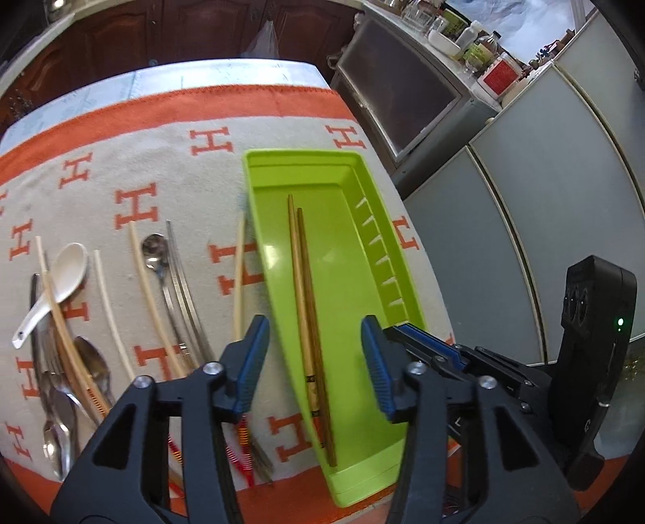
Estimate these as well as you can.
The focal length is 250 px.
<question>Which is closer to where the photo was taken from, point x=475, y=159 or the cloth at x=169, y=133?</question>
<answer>Going with the cloth at x=169, y=133.</answer>
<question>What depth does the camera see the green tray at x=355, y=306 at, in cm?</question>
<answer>It's 22.2 cm away.</answer>
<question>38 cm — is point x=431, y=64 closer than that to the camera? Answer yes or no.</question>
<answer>No.</answer>
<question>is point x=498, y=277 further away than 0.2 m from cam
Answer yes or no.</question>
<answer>Yes.</answer>
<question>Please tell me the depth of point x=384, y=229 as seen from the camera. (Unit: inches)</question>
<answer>That's 8.6 in.</answer>
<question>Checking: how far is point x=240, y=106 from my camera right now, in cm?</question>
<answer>About 27.0 cm.</answer>
